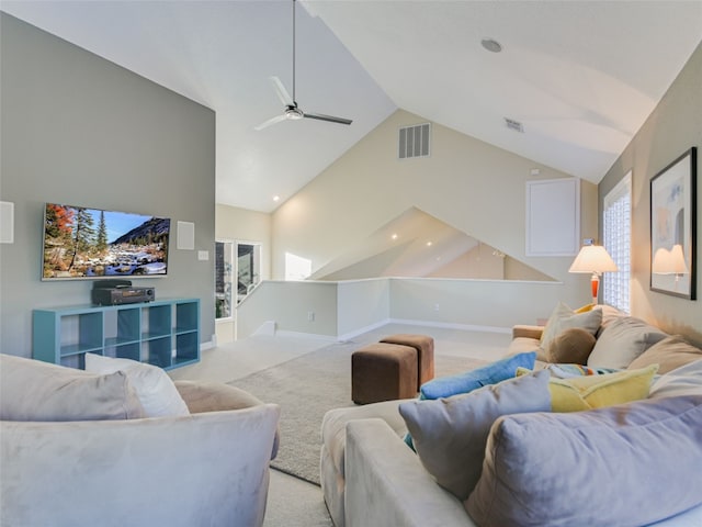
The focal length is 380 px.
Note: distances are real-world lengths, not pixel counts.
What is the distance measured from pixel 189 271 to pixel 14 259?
1.77m

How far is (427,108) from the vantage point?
5586 mm

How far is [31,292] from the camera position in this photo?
330 centimetres

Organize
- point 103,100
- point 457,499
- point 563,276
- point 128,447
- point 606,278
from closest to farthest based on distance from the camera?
point 457,499
point 128,447
point 103,100
point 606,278
point 563,276

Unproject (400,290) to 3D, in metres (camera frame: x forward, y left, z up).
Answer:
(7.09, -0.94, -0.51)

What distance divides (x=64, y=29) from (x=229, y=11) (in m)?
1.46

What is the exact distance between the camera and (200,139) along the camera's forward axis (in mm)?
4832

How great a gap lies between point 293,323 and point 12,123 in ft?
12.8

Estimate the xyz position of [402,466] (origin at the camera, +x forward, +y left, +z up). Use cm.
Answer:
(106, -14, -57)

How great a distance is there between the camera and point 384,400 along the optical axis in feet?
9.52

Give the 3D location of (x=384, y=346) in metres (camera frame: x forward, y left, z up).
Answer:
(3.18, -0.28, -0.70)

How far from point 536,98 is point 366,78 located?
290cm

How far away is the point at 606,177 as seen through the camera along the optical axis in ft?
14.9

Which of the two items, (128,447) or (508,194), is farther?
(508,194)

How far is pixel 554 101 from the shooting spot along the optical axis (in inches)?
126

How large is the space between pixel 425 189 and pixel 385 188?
745 millimetres

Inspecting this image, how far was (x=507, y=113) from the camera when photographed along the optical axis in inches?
161

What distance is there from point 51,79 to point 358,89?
3.74 metres

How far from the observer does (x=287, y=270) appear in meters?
8.10

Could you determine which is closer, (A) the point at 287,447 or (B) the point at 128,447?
(B) the point at 128,447

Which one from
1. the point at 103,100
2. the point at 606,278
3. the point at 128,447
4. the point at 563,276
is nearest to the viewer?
the point at 128,447

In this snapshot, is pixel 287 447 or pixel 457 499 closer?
pixel 457 499

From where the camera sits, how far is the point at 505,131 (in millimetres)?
4816
